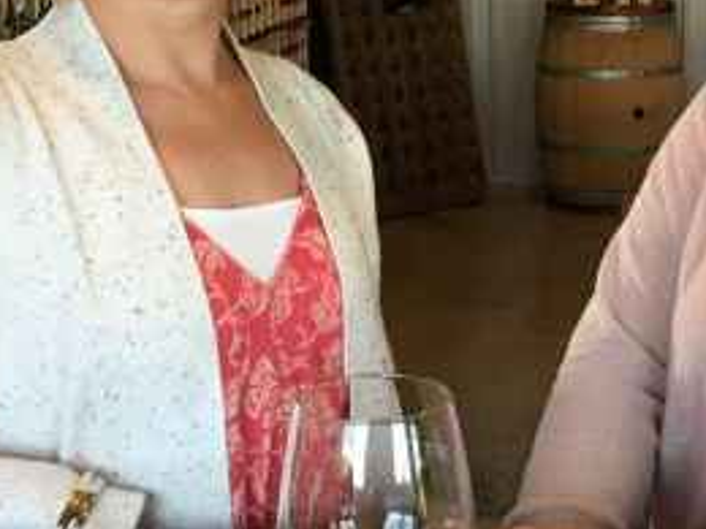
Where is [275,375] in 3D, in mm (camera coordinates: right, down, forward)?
(-77, 113, 1534)

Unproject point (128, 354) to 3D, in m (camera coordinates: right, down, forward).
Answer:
(-0.21, 0.08, 1.45)

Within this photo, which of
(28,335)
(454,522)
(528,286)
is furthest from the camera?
(528,286)

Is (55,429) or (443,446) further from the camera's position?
(55,429)

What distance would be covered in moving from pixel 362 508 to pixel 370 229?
91cm

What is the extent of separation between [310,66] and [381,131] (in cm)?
43

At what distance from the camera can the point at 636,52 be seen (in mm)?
6135

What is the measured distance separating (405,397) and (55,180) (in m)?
0.66

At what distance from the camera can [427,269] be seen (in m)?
5.77

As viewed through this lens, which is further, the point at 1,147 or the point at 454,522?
the point at 1,147

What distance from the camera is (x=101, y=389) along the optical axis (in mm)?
1451

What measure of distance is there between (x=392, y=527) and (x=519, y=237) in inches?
213

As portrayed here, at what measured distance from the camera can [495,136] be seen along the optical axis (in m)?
7.21

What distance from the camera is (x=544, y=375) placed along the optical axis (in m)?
4.49

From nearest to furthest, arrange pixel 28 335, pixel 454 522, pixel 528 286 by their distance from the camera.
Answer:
pixel 454 522 → pixel 28 335 → pixel 528 286

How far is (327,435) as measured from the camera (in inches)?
33.1

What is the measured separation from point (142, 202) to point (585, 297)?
3953 millimetres

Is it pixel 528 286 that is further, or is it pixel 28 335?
pixel 528 286

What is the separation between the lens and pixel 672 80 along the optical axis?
6.19m

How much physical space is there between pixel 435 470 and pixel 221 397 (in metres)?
0.64

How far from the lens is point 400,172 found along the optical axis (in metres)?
6.61

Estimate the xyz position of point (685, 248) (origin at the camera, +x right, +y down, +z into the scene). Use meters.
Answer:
(0.38, -0.02, 1.66)

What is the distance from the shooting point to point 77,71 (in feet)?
5.07
